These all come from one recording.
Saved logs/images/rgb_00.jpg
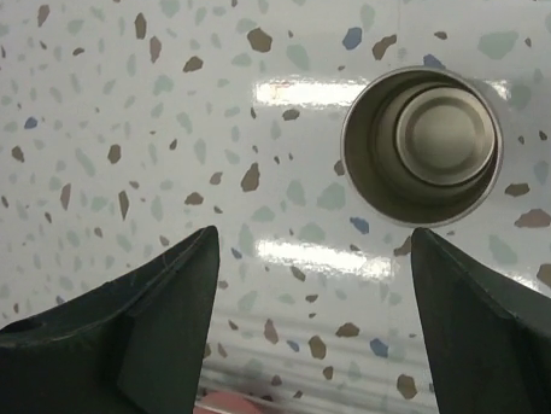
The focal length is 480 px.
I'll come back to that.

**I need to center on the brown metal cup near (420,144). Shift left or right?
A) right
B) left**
A

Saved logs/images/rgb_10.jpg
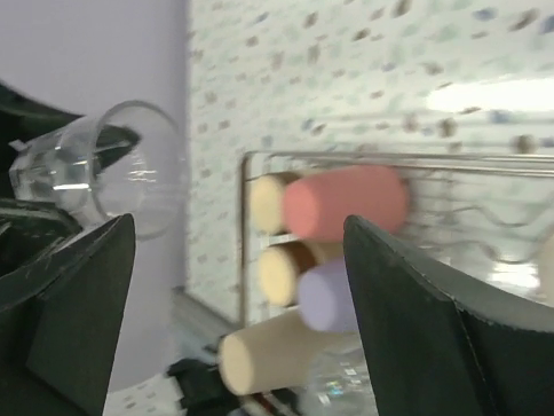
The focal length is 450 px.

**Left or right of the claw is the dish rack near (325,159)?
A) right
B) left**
A

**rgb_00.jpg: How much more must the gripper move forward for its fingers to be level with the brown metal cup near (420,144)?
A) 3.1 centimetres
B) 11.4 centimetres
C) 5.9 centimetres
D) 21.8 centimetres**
B

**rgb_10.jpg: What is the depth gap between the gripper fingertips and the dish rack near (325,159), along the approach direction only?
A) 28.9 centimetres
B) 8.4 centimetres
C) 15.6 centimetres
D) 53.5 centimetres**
A

